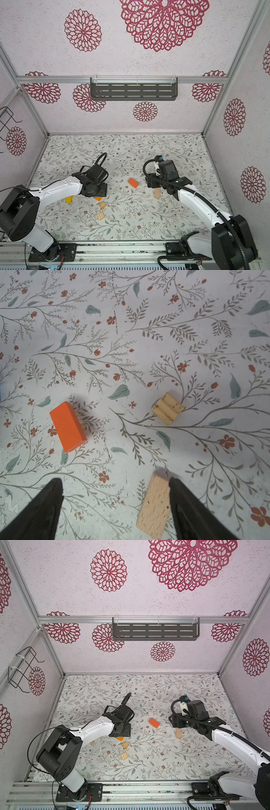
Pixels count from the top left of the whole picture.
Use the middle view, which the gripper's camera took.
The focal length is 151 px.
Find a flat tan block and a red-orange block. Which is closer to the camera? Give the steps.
Flat tan block: at (154, 506), depth ≈ 17.5 cm
Red-orange block: at (68, 426), depth ≈ 20.5 cm
Comparison: 17.5 < 20.5
Answer: flat tan block
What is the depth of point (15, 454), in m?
0.25
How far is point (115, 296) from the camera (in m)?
0.28
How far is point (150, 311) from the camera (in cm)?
25.1
